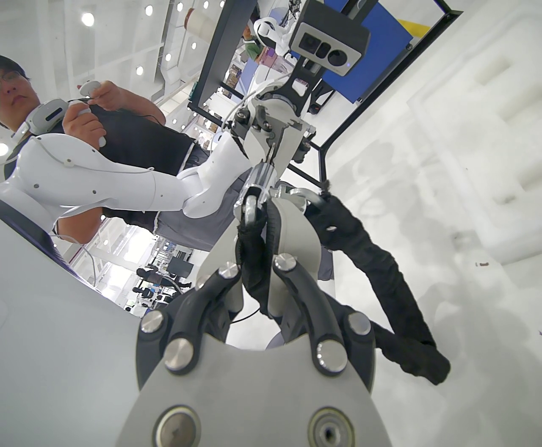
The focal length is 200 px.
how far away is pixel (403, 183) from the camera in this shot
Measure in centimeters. About 33.8 cm.
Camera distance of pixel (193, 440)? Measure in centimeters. About 4.3 cm.
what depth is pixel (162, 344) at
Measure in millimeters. About 65 mm.
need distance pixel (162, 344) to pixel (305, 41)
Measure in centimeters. About 24.4 cm.
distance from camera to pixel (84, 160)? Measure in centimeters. About 30.3 cm.
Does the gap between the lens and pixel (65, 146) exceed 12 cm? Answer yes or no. Yes.
